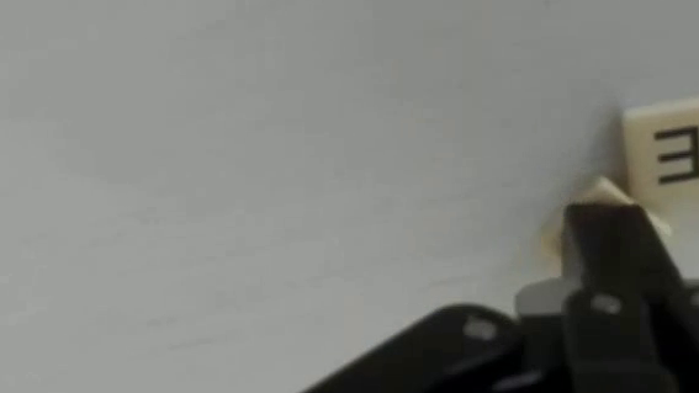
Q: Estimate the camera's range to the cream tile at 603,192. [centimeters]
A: 16.8 cm.
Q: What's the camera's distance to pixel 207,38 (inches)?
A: 6.3 in.
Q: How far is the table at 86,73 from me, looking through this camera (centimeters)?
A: 16.6 cm.
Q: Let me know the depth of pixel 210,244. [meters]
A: 0.185 m.
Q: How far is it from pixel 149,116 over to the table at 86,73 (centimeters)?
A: 1.3 cm.
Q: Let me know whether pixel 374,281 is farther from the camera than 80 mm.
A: Yep.
